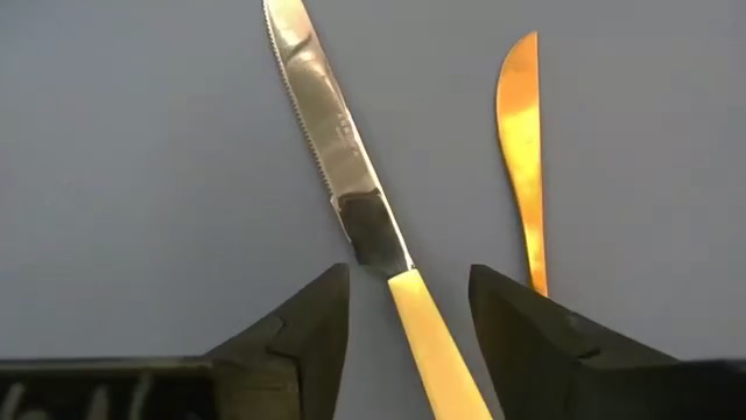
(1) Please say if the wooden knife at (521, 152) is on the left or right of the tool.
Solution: right
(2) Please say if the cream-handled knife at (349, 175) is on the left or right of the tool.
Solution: left
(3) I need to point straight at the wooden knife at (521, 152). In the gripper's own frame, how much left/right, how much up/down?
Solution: 38 mm right, 32 mm up
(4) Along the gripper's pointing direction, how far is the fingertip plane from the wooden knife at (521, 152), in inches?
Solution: 1 inch
